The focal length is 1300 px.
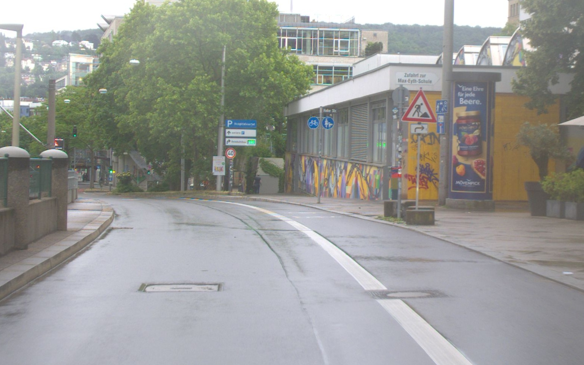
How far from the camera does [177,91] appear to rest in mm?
79179

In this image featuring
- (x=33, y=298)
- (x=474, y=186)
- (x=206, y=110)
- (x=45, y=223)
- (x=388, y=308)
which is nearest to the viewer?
(x=388, y=308)

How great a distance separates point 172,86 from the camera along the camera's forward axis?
79328 mm

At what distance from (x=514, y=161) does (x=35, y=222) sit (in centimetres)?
2811

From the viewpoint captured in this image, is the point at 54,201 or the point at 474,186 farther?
the point at 474,186

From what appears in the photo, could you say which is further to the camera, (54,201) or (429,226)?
(429,226)

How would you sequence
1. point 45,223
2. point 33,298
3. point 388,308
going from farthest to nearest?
1. point 45,223
2. point 33,298
3. point 388,308

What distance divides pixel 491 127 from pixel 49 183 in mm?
20691

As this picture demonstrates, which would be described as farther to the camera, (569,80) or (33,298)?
(569,80)

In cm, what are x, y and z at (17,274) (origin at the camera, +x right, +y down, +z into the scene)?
(-306, 102, 1450)

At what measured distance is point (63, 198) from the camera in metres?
22.2

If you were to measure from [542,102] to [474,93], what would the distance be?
6.95 feet

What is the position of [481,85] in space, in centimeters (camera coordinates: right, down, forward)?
(570, -290, 3889)

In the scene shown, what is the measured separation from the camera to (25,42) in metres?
19.8

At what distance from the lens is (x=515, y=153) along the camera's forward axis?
4357 centimetres

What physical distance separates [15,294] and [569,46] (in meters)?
27.7

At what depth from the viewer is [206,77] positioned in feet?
258

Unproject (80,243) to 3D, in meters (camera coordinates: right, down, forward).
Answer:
(-3.15, 0.90, 19.34)

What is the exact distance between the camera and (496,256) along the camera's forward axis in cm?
1850

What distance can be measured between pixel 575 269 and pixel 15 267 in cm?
685

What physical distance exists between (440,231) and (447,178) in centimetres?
1883

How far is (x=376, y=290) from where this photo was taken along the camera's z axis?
46.3 ft

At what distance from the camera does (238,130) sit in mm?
73053
